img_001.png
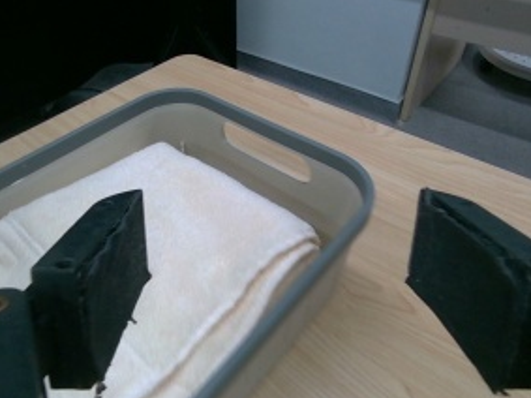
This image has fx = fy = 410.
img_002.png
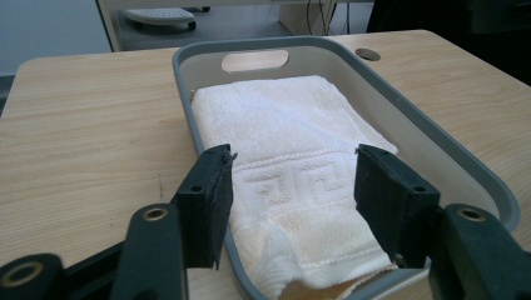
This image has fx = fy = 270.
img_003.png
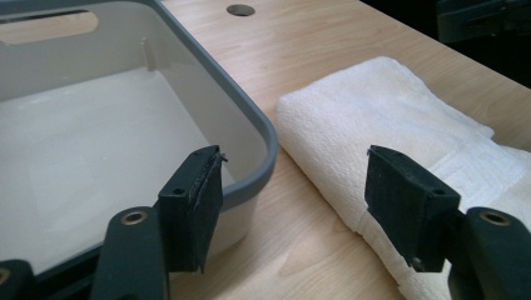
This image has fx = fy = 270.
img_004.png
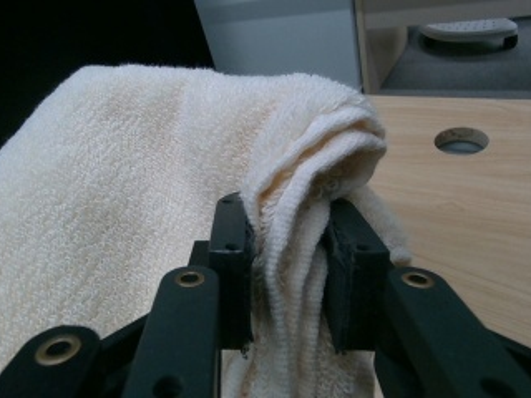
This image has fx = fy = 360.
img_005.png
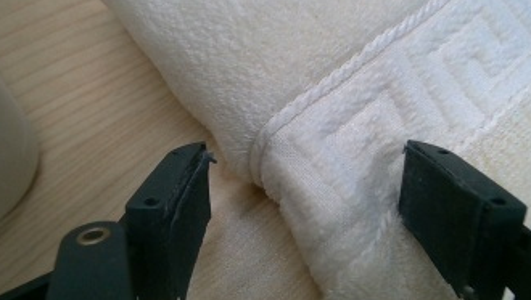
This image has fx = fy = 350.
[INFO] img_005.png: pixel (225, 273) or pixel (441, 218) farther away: Pixel (225, 273).
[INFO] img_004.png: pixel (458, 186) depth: 337mm.
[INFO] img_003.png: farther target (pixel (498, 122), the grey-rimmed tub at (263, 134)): Pixel (498, 122).
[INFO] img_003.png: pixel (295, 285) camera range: 188mm.
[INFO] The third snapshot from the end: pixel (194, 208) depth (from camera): 73mm.
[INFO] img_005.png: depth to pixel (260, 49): 111mm.
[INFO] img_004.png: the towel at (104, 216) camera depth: 123mm.
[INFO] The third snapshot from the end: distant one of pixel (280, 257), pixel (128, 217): Pixel (280, 257).
